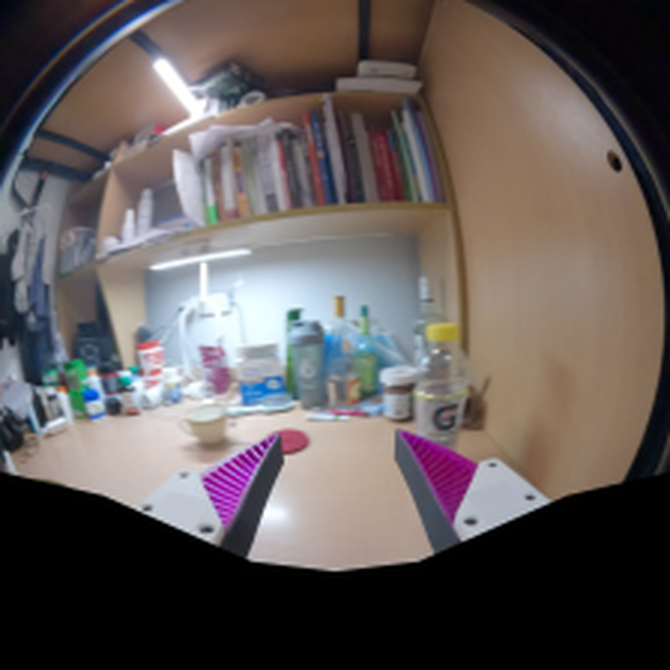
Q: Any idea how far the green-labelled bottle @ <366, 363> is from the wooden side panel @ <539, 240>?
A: 0.508 metres
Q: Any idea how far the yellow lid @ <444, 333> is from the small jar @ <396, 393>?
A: 0.262 metres
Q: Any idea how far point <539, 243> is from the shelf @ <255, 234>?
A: 0.622 metres
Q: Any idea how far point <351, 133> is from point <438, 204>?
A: 0.279 metres
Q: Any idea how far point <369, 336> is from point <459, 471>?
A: 0.597 metres
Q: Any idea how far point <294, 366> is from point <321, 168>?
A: 0.487 metres
